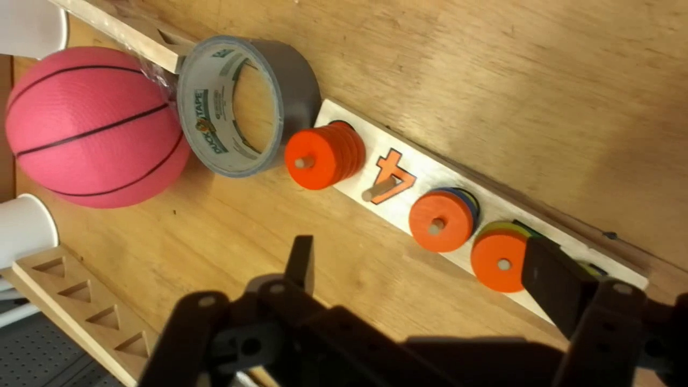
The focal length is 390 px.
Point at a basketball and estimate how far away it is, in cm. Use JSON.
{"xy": [93, 129], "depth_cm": 25.2}
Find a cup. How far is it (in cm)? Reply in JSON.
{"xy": [24, 228], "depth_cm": 46.7}
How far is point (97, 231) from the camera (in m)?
0.45
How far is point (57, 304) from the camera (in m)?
0.43
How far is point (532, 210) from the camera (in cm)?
23.0
